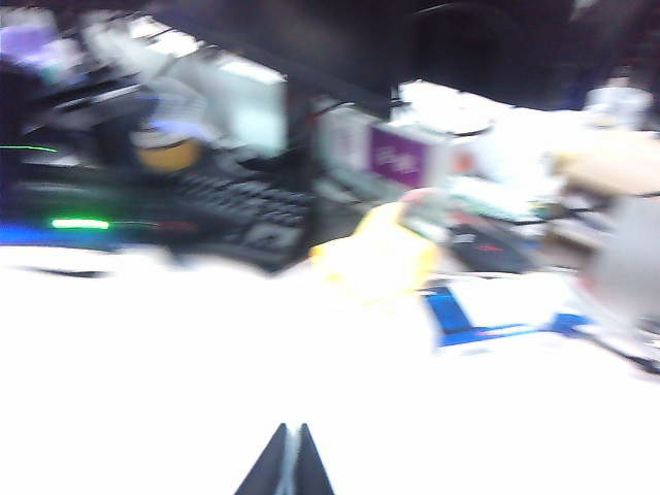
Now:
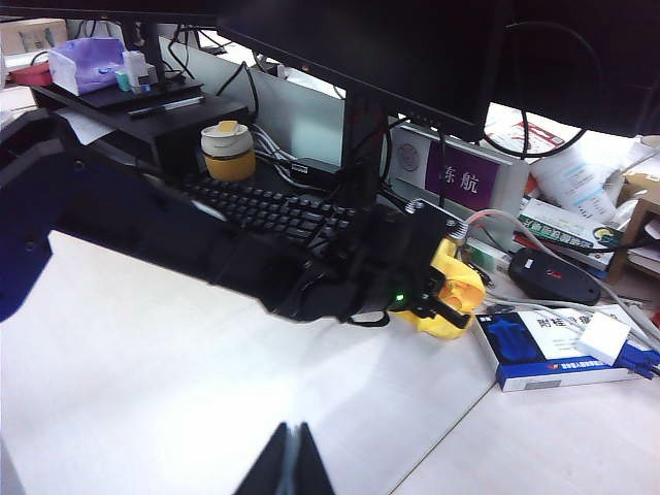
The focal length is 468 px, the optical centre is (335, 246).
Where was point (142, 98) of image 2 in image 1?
[75, 89]
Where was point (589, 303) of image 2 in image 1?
[522, 272]
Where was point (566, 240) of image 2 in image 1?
[500, 214]
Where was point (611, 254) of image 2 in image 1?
[542, 225]
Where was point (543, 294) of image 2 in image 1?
[480, 266]
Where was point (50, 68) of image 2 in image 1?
out of view
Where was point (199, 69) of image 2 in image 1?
[134, 58]
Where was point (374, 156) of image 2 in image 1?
[312, 139]
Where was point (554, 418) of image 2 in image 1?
[488, 382]
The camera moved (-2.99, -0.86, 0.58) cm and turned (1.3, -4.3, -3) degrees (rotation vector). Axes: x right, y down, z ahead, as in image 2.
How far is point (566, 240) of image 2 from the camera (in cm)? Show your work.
Same point in image 1: (500, 214)
Lens distortion: small
Corrected for the turn = (500, 214) rotated by (-1.3, 4.3, 3) degrees = (542, 234)
Disparity in x = 542 - 566 = -24 px
Pixels from centre = 542 - 335 = 207 px
Depth = (focal length * move right - pixels from centre * move ahead) / disparity = (468 * (-2.99) - 207 * 0.58) / (-24) = (-1399.32 - 120.06) / (-24) = -1519.38 / (-24) = 63.3 cm
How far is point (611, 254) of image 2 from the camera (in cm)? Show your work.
Same point in image 1: (542, 225)
Lens distortion: small
Corrected for the turn = (542, 225) rotated by (-1.3, 4.3, 3) degrees = (586, 247)
Disparity in x = 586 - 611 = -25 px
Pixels from centre = 586 - 335 = 251 px
Depth = (focal length * move right - pixels from centre * move ahead) / disparity = (468 * (-2.99) - 251 * 0.58) / (-25) = (-1399.32 - 145.58) / (-25) = -1544.9 / (-25) = 61.8 cm
